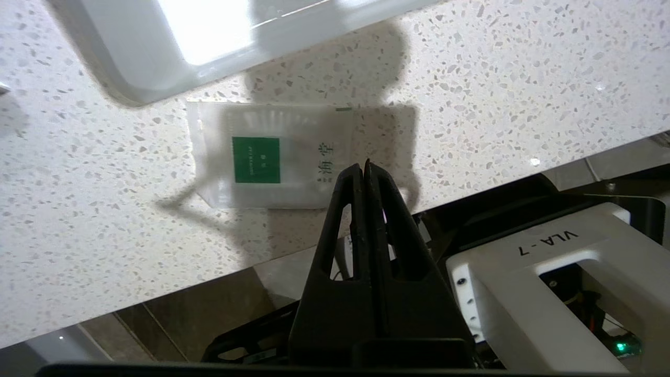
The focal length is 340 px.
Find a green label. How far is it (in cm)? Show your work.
Pixel: (254, 150)
Edges: (233, 160), (279, 160)
Span in pixels = 279 - 233 = 46 px
Physical span ~ 2.8 cm
Depth = focal length * physical span / span in pixels = 340 * 2.8 / 46 = 20.7 cm
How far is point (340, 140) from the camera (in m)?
0.209
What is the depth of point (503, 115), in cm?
22.1
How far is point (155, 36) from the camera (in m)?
0.186
